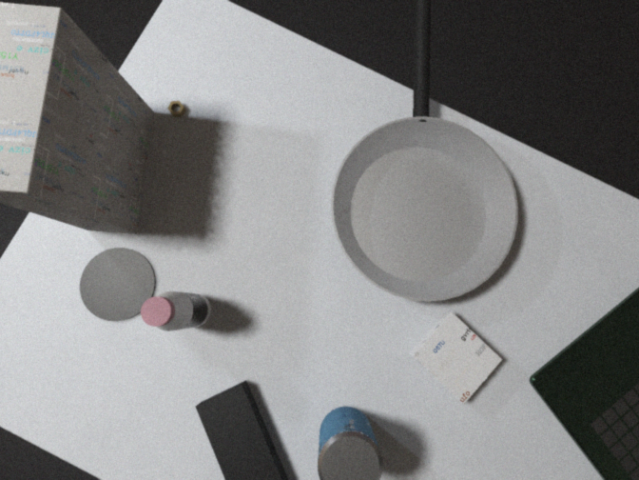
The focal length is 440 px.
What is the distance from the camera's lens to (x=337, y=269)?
0.593 metres

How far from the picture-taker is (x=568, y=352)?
1.836 feet

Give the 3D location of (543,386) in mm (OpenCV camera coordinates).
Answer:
(288, 187, 554)

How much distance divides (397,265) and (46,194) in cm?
39.8

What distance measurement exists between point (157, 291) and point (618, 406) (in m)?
0.613

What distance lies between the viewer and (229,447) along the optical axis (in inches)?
21.09

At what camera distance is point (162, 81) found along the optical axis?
637 mm

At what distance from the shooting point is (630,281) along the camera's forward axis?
22.96 inches

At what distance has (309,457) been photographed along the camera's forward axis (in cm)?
55.9

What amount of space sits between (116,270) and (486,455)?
1.745ft

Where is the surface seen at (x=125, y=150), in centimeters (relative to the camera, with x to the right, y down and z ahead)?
(-23.5, -10.8, 55.5)

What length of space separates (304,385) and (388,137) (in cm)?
34.2

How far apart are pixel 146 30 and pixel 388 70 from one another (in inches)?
39.74

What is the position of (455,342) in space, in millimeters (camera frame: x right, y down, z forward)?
(172, 128, 549)

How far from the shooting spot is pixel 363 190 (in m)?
0.604

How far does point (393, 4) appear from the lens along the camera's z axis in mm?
1528

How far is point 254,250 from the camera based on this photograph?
1.966 feet
